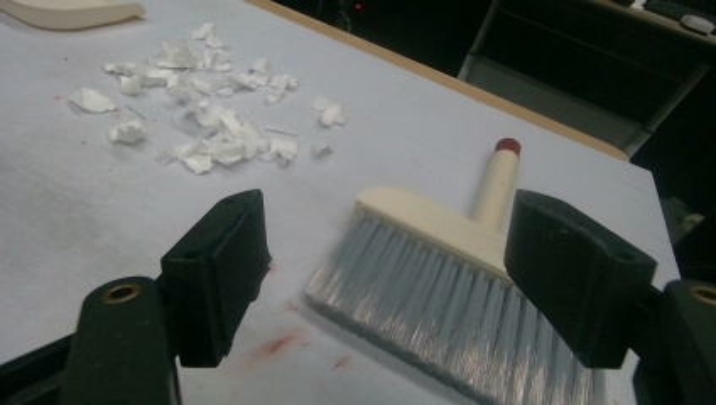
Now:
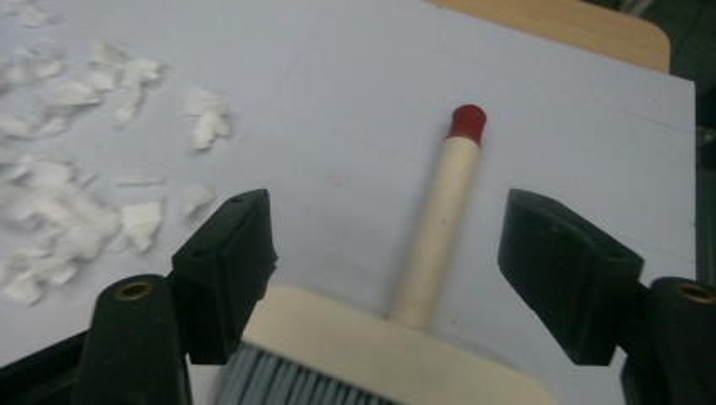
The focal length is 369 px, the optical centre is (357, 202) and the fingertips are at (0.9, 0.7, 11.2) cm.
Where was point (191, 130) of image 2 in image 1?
[317, 116]
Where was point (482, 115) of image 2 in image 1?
[518, 145]
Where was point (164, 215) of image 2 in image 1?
[298, 151]
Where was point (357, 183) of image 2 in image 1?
[433, 167]
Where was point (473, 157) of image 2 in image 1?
[516, 161]
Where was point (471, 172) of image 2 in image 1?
[515, 169]
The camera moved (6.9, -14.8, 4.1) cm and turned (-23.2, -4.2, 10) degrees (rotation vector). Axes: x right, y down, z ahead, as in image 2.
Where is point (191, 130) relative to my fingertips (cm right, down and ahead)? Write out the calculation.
In image 1: (317, 116)
Lens distortion: small
Without the rotation = (317, 116) rotated by (23.2, 4.2, -10) degrees = (307, -59)
Shift in y = -59 - 130 = -189 px
Pixels from centre = -59 - 202 = -261 px
Depth = (focal length * move down - pixels from centre * move ahead) / shift = (369 * (-14.8) - (-261) * 4.1) / (-189) = (-5461.2 - (-1070.1)) / (-189) = -4391.1 / (-189) = 23.2 cm
Right of the camera = (x - centre x) * depth / focal length = (191 - 357) * 23.2 / 369 = -10.4 cm
Down from the camera = (y - centre y) * depth / focal length = (130 - 202) * 23.2 / 369 = -4.5 cm
Offset = (right, down, depth) - fingertips = (-10.4, -4.5, 23.2) - (0.9, 0.7, 11.2) = (-11.3, -5.2, 12.0) cm
Between the fingers? no
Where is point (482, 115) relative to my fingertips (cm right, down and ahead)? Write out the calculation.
In image 1: (518, 145)
Lens distortion: small
Without the rotation = (518, 145) rotated by (23.2, 4.2, -10) degrees = (556, -73)
Shift in y = -73 - 115 = -188 px
Pixels from centre = -73 - 202 = -275 px
Depth = (focal length * move down - pixels from centre * move ahead) / shift = (369 * (-14.8) - (-275) * 4.1) / (-188) = (-5461.2 - (-1127.5)) / (-188) = -4333.7 / (-188) = 23.1 cm
Right of the camera = (x - centre x) * depth / focal length = (482 - 357) * 23.1 / 369 = 7.8 cm
Down from the camera = (y - centre y) * depth / focal length = (115 - 202) * 23.1 / 369 = -5.4 cm
Offset = (right, down, depth) - fingertips = (7.8, -5.4, 23.1) - (0.9, 0.7, 11.2) = (6.9, -6.1, 11.9) cm
Between the fingers? no
